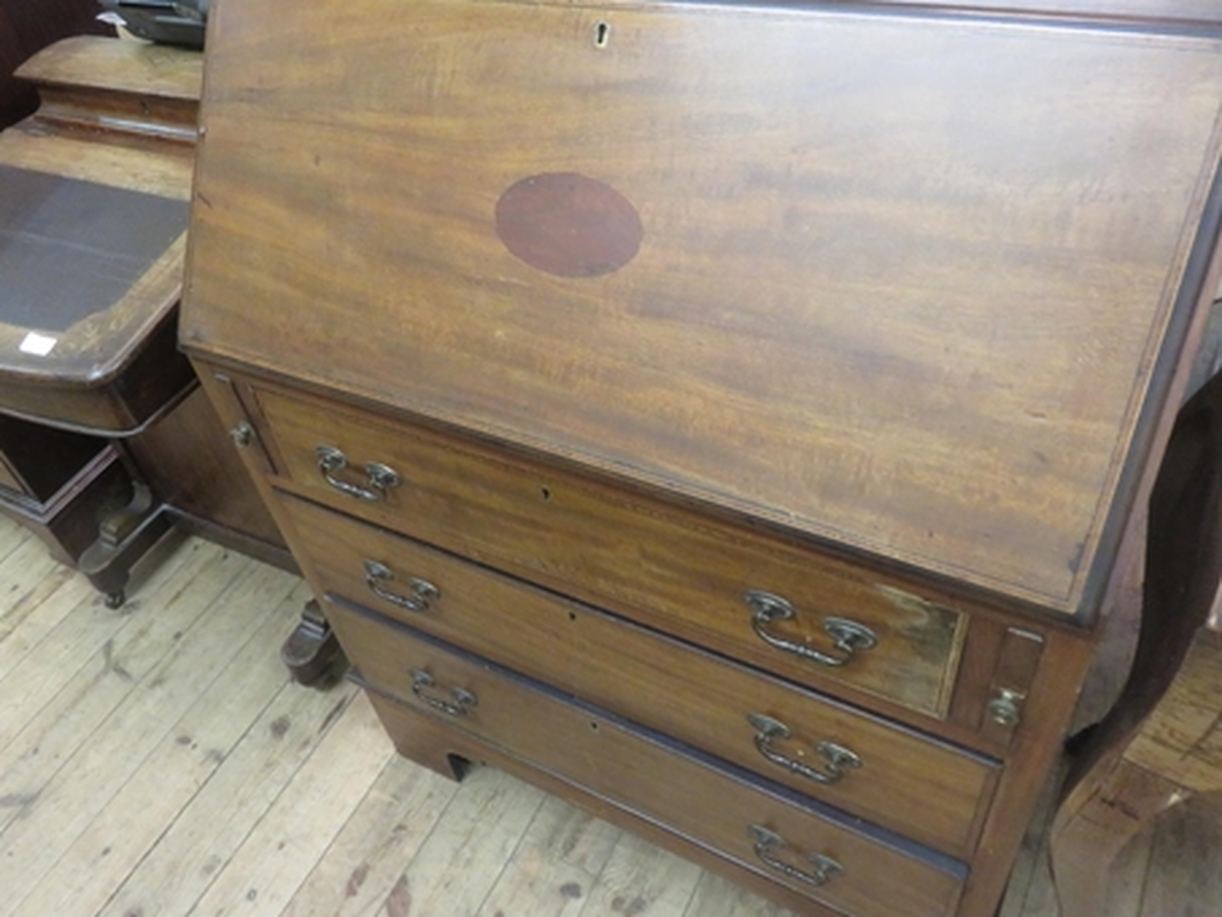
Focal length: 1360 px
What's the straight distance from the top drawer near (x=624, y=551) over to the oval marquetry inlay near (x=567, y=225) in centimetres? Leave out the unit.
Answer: 27.7
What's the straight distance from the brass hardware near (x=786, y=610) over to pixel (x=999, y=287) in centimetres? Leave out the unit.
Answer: 30.2
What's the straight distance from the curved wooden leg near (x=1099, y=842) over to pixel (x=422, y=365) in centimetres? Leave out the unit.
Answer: 73.4
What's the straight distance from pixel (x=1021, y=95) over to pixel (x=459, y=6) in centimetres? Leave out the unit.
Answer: 45.3
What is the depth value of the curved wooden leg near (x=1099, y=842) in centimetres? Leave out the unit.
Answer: 120.9
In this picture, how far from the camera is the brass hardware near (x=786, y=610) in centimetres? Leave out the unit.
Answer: 107.2
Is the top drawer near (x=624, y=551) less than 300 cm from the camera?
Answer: yep
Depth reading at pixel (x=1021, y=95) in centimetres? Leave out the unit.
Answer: 92.6
